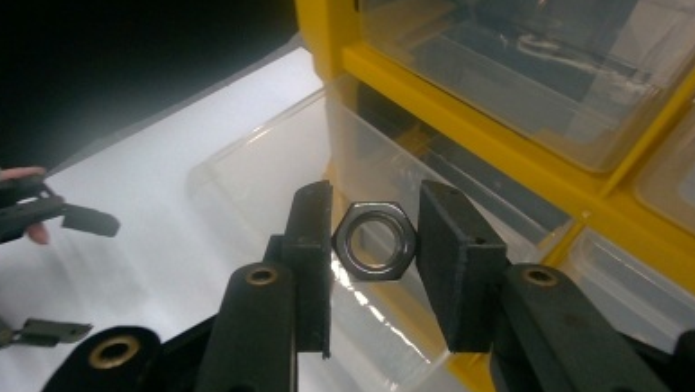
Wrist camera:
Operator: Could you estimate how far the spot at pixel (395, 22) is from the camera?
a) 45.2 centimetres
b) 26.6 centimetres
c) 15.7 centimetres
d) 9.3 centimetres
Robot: c) 15.7 centimetres
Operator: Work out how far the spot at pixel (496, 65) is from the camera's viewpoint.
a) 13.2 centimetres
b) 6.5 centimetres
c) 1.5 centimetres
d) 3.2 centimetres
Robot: a) 13.2 centimetres
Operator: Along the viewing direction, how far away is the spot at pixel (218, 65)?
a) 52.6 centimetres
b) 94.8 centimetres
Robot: a) 52.6 centimetres
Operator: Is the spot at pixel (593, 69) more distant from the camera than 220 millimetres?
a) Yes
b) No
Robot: b) No
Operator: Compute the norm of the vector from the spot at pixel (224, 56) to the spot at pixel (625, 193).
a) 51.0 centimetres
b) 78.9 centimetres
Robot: a) 51.0 centimetres
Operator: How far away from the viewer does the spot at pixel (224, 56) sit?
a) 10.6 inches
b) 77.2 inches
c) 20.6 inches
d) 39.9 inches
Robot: c) 20.6 inches
